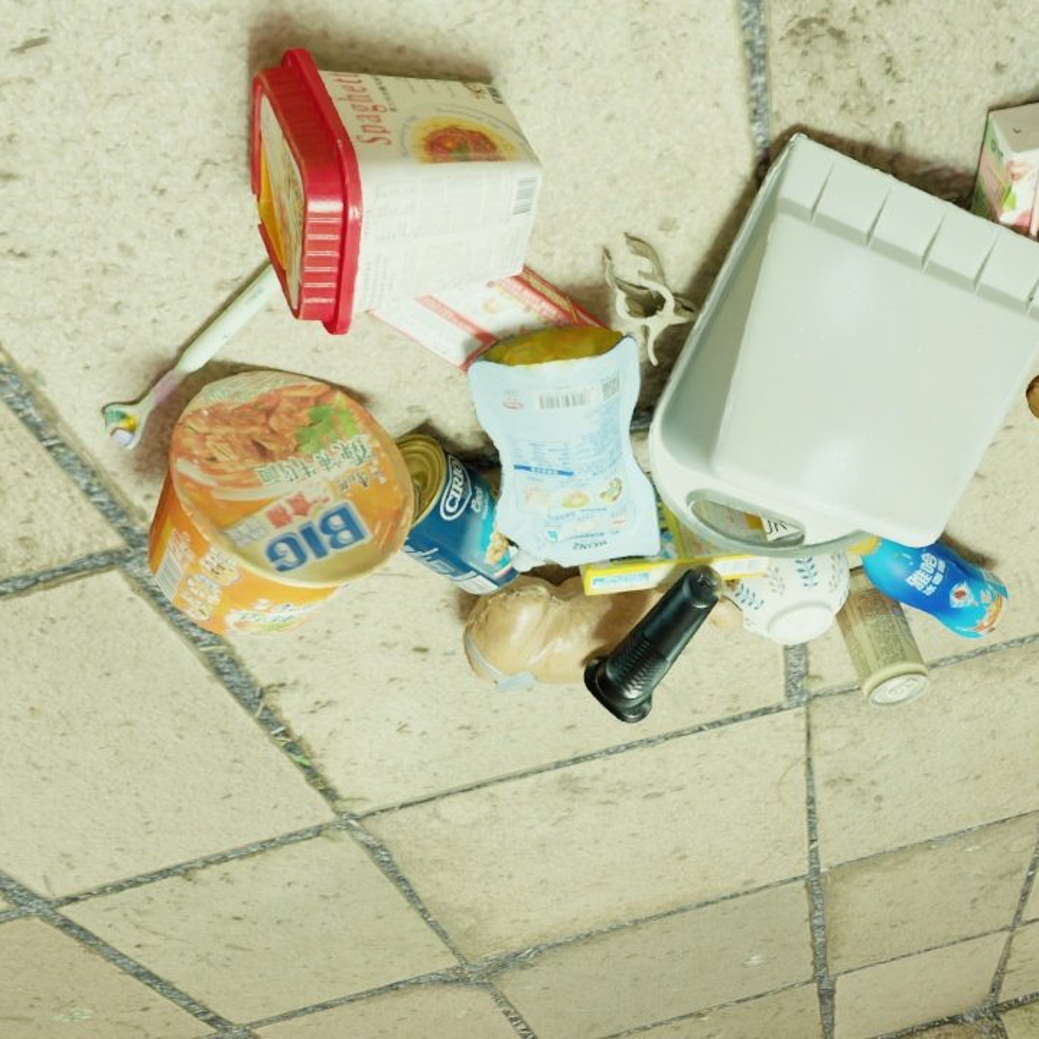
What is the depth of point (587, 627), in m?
1.04
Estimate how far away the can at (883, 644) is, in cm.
116.1
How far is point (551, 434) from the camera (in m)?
0.85
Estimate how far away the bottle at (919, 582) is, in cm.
114.1
